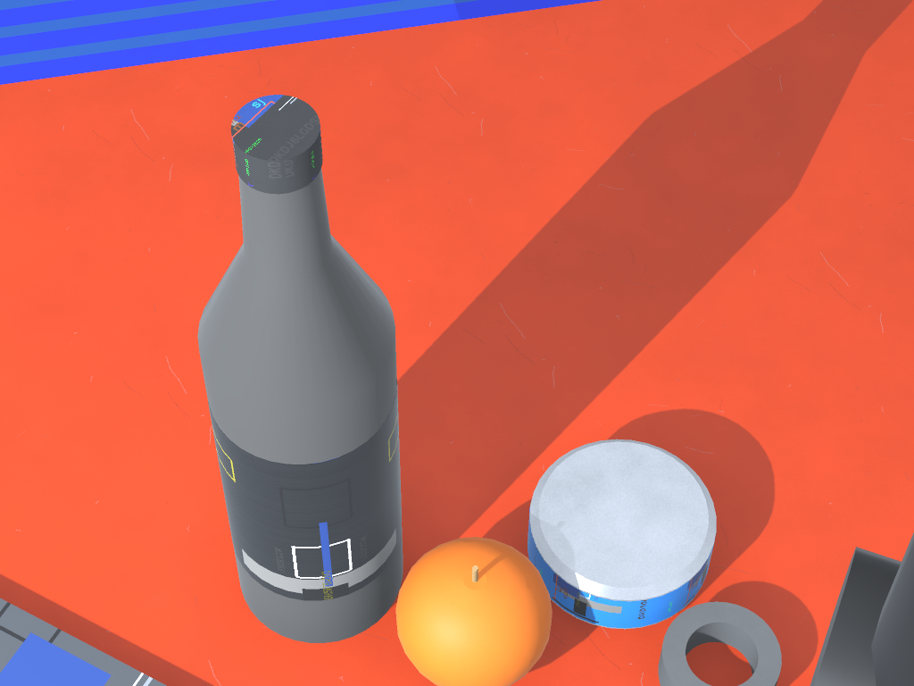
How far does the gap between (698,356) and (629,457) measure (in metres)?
0.10

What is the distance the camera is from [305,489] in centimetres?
75.3

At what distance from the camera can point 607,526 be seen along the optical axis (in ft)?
2.81

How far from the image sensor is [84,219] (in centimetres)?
100.5

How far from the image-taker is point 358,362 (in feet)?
2.33

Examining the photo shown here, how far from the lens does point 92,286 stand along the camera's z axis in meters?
0.98

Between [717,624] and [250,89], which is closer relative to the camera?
[717,624]

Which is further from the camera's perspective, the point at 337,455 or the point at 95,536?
the point at 95,536

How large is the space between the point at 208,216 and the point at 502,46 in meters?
0.20

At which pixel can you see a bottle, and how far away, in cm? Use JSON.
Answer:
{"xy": [303, 395], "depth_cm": 70.6}

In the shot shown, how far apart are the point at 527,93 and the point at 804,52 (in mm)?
162

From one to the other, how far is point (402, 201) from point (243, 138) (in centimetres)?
38.1

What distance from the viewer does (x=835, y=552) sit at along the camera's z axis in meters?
0.89

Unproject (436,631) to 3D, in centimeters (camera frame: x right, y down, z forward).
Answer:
(-0.9, 12.2, 80.3)

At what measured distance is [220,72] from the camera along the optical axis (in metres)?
1.07

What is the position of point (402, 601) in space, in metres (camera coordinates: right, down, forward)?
(-0.024, 0.112, 0.821)

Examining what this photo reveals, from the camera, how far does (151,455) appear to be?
3.011 ft

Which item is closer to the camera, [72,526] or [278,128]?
[278,128]
